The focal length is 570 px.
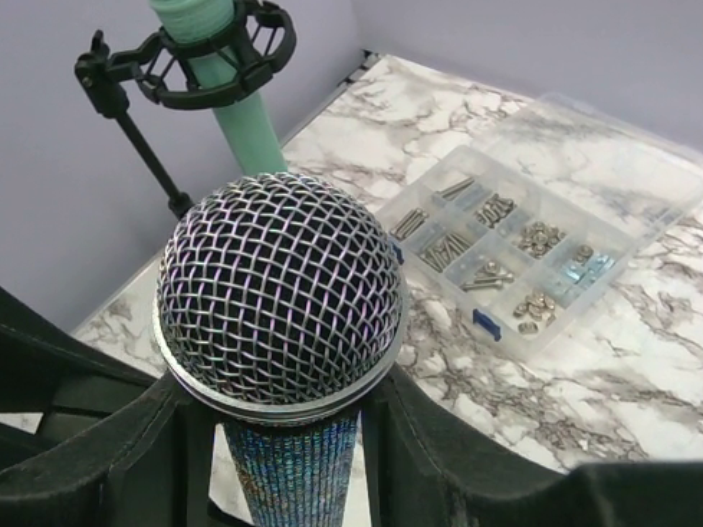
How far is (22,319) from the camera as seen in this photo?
162mm

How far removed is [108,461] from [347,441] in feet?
0.210

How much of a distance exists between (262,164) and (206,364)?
1.032ft

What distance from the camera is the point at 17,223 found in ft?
1.777

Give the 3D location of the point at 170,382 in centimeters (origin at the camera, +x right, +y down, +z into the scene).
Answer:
(-3.7, 2.5, 11.3)

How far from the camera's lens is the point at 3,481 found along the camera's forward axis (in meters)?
0.065

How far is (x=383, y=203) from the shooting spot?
0.616 meters

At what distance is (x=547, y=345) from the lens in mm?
484

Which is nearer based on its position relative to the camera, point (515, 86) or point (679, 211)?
point (679, 211)

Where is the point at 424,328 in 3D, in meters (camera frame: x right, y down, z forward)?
(0.066, 0.059, 0.518)

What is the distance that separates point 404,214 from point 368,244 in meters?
0.497

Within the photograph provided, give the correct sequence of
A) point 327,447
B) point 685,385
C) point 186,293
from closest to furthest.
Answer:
point 186,293, point 327,447, point 685,385

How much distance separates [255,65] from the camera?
0.316 metres

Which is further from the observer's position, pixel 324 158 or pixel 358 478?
pixel 324 158

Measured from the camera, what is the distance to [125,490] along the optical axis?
6.4 centimetres

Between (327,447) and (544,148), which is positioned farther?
(544,148)

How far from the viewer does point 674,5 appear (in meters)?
0.497

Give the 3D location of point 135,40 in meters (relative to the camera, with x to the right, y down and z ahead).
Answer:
(-0.214, -0.221, 0.555)

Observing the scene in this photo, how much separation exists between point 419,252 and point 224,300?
0.464m

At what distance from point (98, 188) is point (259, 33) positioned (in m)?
0.300

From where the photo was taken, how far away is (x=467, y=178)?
0.598 meters

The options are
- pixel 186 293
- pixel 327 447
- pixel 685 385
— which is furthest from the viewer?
pixel 685 385

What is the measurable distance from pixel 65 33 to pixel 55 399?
449mm
